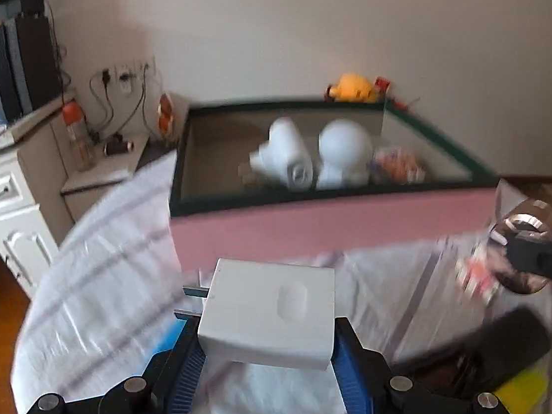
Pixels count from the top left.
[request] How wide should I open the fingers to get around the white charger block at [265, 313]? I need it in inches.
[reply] ~2.0 inches
